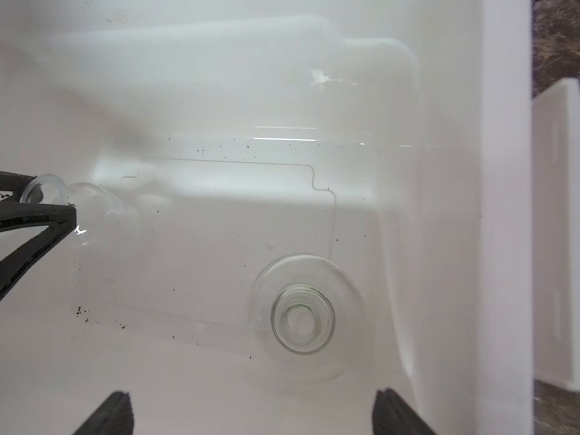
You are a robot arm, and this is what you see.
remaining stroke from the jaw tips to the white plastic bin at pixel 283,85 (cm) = 18.0
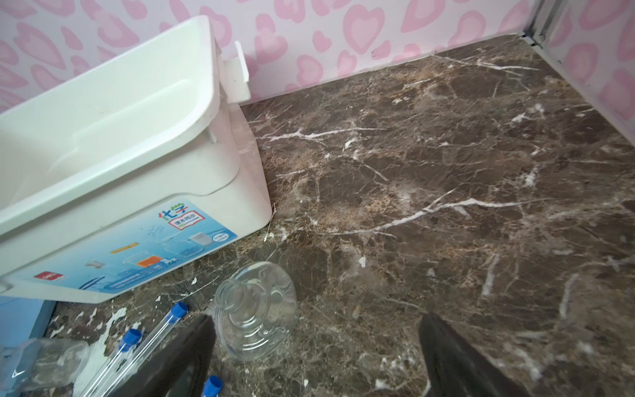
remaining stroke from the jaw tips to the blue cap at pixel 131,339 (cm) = 10.3
